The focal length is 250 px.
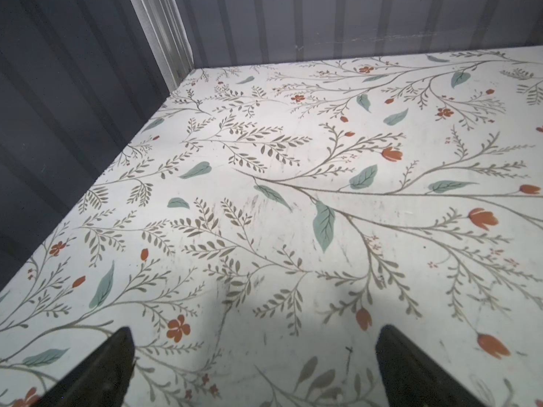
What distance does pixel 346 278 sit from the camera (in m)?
0.155

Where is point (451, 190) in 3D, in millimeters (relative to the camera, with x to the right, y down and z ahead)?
(127, -9, 185)

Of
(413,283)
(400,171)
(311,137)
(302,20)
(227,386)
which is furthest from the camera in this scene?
(302,20)

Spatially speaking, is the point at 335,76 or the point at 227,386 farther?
the point at 335,76

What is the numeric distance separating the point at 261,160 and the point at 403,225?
125 mm

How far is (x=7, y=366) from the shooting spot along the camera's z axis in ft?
0.480

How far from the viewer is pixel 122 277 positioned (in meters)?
0.175

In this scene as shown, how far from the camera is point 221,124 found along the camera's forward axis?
0.921 ft

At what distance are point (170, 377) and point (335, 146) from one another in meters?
0.203

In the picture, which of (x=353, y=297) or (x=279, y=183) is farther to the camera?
(x=279, y=183)

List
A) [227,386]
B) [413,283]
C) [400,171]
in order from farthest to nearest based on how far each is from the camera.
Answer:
[400,171]
[413,283]
[227,386]

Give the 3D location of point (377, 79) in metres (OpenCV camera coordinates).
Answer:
(0.120, -0.132, 0.289)

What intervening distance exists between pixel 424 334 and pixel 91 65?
0.409 m

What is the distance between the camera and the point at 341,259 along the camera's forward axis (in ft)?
0.535

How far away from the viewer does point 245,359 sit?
0.135 m

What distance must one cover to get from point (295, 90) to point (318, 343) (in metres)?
0.260

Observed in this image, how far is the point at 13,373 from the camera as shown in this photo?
0.470 feet

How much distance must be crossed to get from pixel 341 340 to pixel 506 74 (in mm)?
298

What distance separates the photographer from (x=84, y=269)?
0.183 meters

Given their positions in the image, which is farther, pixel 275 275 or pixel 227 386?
pixel 275 275

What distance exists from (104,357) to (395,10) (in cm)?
43.0

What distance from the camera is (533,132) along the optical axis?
20.8cm

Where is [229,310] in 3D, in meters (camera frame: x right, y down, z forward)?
(-0.026, 0.061, 0.151)
